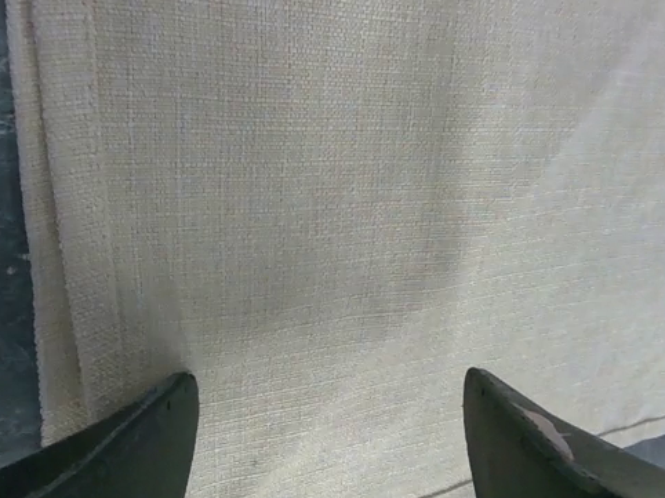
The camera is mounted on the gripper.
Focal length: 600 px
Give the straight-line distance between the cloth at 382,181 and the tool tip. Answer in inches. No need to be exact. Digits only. 2
